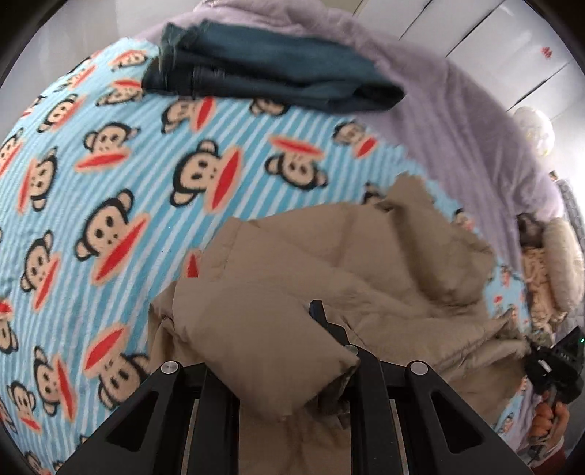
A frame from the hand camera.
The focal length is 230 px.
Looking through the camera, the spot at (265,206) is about 0.23 meters away.
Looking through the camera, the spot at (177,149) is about 0.21 meters away.
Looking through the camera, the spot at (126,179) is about 0.18 meters away.
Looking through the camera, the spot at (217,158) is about 0.22 meters away.
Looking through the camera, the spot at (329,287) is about 0.16 meters away.
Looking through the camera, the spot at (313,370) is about 0.06 meters away.
